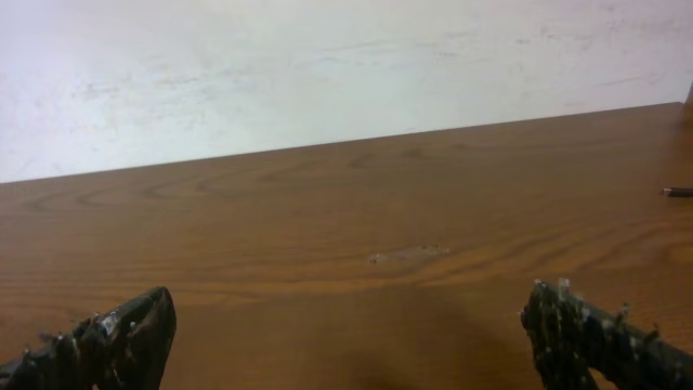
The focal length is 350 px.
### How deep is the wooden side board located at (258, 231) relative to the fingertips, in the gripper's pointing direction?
28.5 centimeters.

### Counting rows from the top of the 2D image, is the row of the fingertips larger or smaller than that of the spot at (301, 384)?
Smaller.

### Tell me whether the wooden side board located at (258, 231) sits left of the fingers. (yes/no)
Yes.

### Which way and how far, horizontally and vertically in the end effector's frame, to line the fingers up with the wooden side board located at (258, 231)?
10.2 centimeters to the left, then 14.1 centimeters down.

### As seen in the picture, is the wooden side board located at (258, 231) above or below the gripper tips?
Above.

